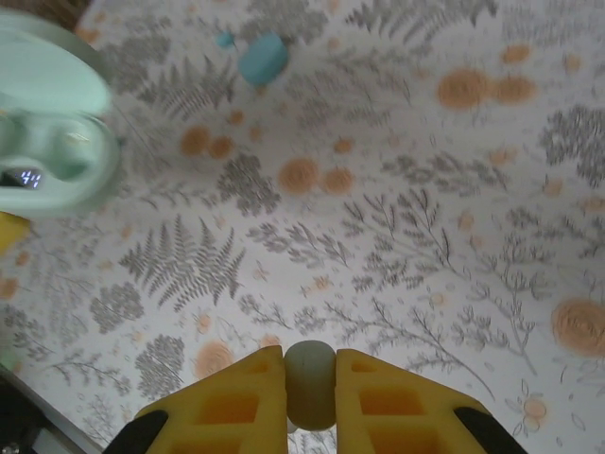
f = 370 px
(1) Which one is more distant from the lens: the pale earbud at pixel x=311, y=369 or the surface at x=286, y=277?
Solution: surface at x=286, y=277
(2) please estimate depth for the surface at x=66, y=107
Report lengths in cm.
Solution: 13.6
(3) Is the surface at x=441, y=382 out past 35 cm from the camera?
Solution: no
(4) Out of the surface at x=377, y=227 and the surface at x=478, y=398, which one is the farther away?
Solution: surface at x=377, y=227
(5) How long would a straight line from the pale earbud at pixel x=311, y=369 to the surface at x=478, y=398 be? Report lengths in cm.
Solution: 23.1
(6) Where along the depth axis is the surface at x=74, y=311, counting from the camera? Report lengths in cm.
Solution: 41.1
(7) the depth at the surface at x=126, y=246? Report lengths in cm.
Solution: 41.6
